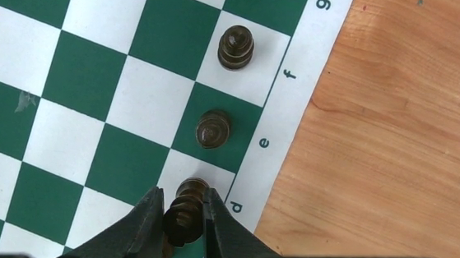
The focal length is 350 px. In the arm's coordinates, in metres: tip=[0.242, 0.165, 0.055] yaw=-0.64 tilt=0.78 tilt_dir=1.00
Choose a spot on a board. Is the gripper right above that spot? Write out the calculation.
Board: at (40, 77)
Spot straight below the gripper: (190, 185)
Error right in the image ≈ -0.079 m
Error up in the image ≈ 0.054 m
Image right, in the arm's axes = (cos(yaw), sin(yaw)) = (cos(-0.64), sin(-0.64)) = (0.802, -0.597)
Image up, in the arm's axes = (-sin(yaw), cos(yaw)) = (0.597, 0.802)
Move = error right · image right + error up · image up = -0.079 · (0.802, -0.597) + 0.054 · (0.597, 0.802) = (-0.031, 0.090) m
Target = tip + move = (0.242, 0.165) + (-0.031, 0.090) = (0.211, 0.255) m
Length of the move = √((-0.031)² + 0.090²) = 0.095 m
Lined up (within 0.02 m)? 0.095 ≥ 0.02, so no
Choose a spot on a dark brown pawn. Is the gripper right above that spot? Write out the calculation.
Dark brown pawn: at (236, 43)
Spot straight below the gripper: (190, 185)
Error right in the image ≈ 0.021 m
Error up in the image ≈ 0.063 m
Image right, in the arm's axes = (cos(yaw), sin(yaw)) = (cos(-0.64), sin(-0.64)) = (0.802, -0.597)
Image up, in the arm's axes = (-sin(yaw), cos(yaw)) = (0.597, 0.802)
Move = error right · image right + error up · image up = 0.021 · (0.802, -0.597) + 0.063 · (0.597, 0.802) = (0.054, 0.038) m
Target = tip + move = (0.242, 0.165) + (0.054, 0.038) = (0.296, 0.203) m
Length of the move = √(0.054² + 0.038²) = 0.066 m
Lined up (within 0.02 m)? 0.066 ≥ 0.02, so no
